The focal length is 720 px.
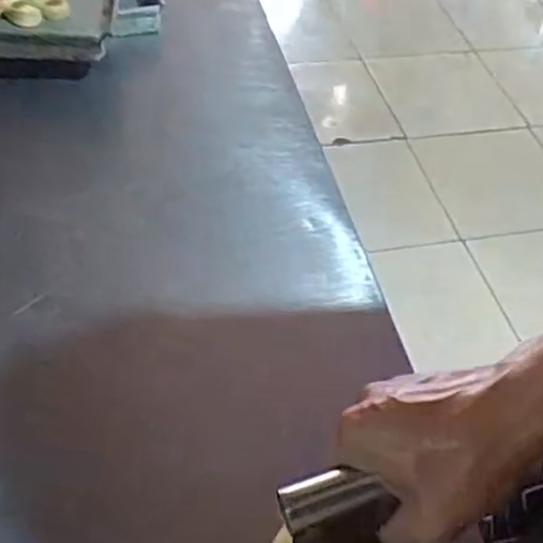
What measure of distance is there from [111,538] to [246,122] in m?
0.396

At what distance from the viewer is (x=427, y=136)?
6.785 ft

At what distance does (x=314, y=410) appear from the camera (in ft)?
1.619

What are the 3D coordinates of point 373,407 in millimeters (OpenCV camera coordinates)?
(50, 67, 355)

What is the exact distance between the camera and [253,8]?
0.824m

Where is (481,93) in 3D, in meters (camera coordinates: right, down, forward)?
(0.640, -0.541, 2.209)

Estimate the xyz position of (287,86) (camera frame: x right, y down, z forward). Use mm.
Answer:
(16, -189, 743)

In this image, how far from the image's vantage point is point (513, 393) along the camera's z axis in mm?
324

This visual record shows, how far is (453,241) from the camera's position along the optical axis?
1826 mm

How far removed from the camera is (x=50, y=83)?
0.667m

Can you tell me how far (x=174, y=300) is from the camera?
0.533 m

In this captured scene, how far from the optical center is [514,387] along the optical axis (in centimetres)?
32.4

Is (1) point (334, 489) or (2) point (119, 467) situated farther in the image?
(2) point (119, 467)

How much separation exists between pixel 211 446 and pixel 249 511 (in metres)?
0.049

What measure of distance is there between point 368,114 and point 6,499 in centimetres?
184.3

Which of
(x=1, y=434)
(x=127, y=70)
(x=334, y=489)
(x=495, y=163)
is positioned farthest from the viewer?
(x=495, y=163)

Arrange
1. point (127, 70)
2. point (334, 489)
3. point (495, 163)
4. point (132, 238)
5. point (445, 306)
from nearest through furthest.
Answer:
1. point (334, 489)
2. point (132, 238)
3. point (127, 70)
4. point (445, 306)
5. point (495, 163)

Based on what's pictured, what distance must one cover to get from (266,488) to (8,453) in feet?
0.550

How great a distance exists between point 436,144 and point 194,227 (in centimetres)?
159.0

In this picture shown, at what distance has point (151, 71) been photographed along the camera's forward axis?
0.715m

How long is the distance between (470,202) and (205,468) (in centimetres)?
157.7

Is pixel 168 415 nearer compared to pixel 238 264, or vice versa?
pixel 168 415

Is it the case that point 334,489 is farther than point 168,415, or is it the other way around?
point 168,415
